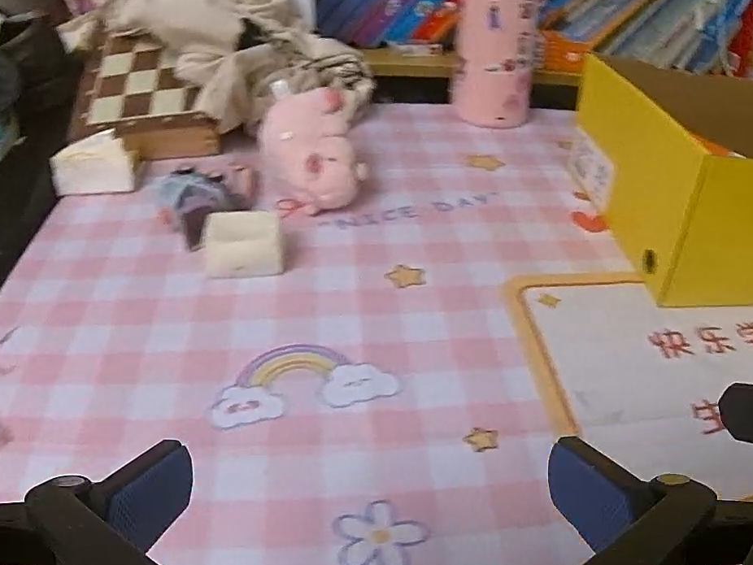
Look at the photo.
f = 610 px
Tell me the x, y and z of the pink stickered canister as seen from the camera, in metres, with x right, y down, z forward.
(0.125, -0.293, 0.542)
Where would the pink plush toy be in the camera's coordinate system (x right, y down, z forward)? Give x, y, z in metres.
(-0.052, -0.120, 0.453)
